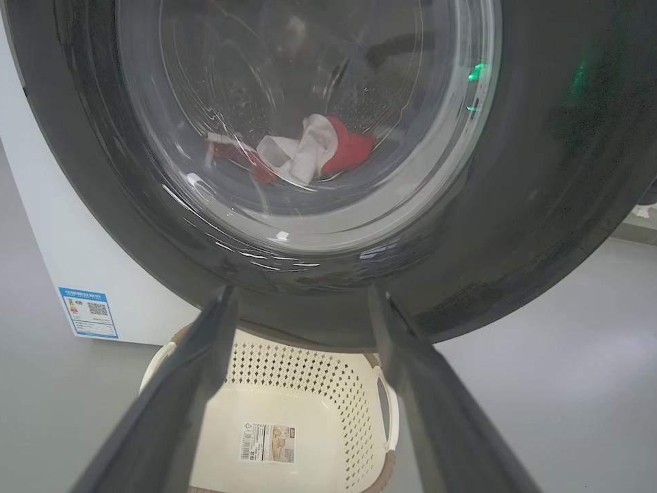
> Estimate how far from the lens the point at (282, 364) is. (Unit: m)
0.522
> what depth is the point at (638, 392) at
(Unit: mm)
713
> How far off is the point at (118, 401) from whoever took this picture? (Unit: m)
0.471
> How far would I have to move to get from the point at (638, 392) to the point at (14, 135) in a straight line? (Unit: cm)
113.8
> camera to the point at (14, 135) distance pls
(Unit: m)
0.305
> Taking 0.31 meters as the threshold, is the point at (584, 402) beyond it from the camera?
Yes.
